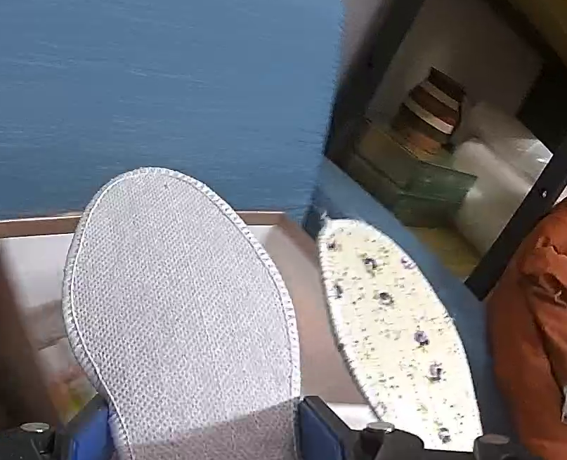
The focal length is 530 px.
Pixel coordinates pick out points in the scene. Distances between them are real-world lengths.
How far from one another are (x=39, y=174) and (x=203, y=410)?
26.5 cm

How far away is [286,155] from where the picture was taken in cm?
49.3

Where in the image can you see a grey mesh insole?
[180,310]

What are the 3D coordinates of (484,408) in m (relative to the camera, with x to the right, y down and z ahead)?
(0.172, 0.143, 0.395)

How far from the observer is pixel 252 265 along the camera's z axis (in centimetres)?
17.2

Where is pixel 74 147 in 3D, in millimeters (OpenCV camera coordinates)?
(-148, -62, 351)

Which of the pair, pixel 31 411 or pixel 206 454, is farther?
pixel 31 411

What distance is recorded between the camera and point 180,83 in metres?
0.40

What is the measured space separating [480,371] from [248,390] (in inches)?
12.92

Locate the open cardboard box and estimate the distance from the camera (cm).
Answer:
(32, 240), 32.4 cm

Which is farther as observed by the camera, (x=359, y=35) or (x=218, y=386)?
(x=359, y=35)

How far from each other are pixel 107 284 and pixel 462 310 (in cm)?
39.5

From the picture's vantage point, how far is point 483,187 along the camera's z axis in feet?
2.49

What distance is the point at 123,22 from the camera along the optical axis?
34.5 centimetres

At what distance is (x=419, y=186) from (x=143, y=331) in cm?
55.1

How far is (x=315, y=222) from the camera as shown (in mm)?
539

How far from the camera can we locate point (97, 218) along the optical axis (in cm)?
16.5

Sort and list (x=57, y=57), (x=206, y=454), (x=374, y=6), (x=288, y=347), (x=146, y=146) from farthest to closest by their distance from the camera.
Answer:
1. (x=374, y=6)
2. (x=146, y=146)
3. (x=57, y=57)
4. (x=288, y=347)
5. (x=206, y=454)

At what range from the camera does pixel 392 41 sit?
61.5 cm
